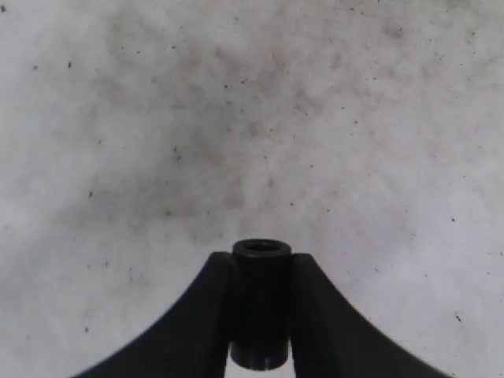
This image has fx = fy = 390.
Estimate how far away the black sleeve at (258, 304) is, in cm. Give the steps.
True size ≈ 1.3 cm
Edge pixels: (240, 304), (288, 305)
Size in pixels = √((288 − 240)² + (305 − 304)²) = 48 px
Distance from the camera = focal length × true size / size in pixels = 390 × 1.3 / 48 = 10.6 cm
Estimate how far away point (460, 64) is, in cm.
17.8
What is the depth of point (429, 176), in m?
0.175
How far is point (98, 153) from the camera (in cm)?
14.7
